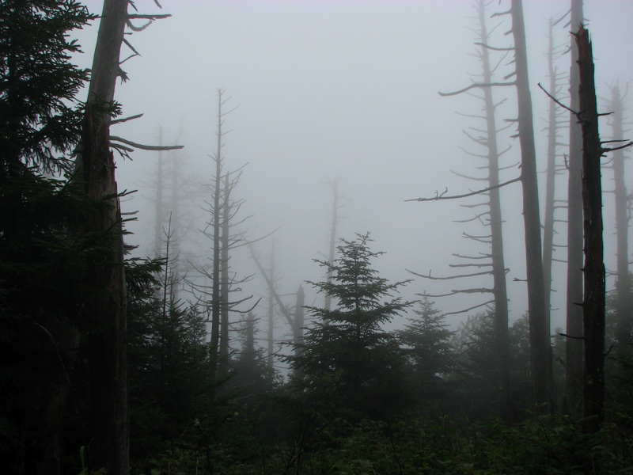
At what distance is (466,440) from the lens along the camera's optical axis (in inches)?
195

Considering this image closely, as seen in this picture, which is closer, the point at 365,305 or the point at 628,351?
the point at 365,305

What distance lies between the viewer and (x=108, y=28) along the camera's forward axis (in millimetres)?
6609

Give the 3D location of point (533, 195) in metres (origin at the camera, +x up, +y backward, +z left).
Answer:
(1.01, -9.49, -5.28)

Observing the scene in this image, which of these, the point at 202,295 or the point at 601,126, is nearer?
the point at 601,126

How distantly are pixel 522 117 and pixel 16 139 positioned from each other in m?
10.7

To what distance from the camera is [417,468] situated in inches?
159

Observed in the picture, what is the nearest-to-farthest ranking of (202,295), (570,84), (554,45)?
(570,84), (554,45), (202,295)

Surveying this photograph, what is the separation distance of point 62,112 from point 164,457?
168 inches

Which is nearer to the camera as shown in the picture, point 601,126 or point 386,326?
point 601,126

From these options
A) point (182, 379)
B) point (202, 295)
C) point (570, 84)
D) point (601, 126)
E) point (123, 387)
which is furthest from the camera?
point (202, 295)

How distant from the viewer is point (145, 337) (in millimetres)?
7516

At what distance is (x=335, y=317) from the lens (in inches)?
364

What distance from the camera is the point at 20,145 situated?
458cm

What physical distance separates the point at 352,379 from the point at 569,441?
17.7 ft

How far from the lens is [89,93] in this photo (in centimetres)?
576

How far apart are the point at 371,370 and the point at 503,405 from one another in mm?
6601

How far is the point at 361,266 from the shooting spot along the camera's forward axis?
31.4 feet

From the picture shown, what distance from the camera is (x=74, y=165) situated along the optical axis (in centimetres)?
598

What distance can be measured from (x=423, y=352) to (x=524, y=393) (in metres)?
3.86

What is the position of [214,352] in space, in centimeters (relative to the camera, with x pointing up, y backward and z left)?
(-285, -966, 252)

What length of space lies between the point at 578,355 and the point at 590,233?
7.15 metres

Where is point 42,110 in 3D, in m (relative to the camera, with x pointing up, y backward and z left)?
(1.59, -4.90, 3.44)
